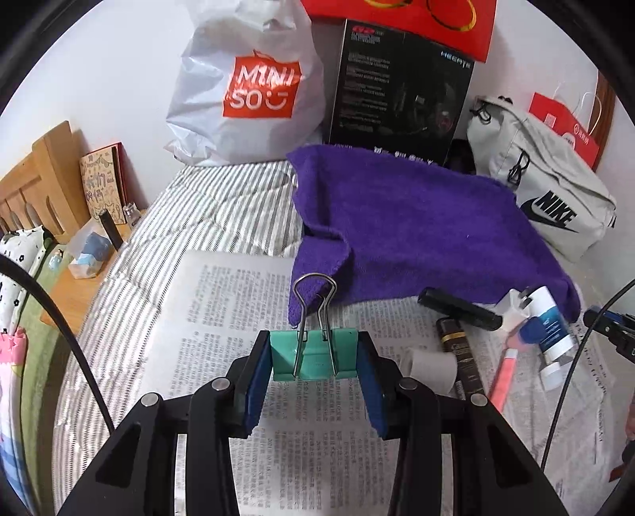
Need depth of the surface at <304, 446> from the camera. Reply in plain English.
About 11.4 centimeters.
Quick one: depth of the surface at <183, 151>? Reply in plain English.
Somewhere near 28.7 centimeters.
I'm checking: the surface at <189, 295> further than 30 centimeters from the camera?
no
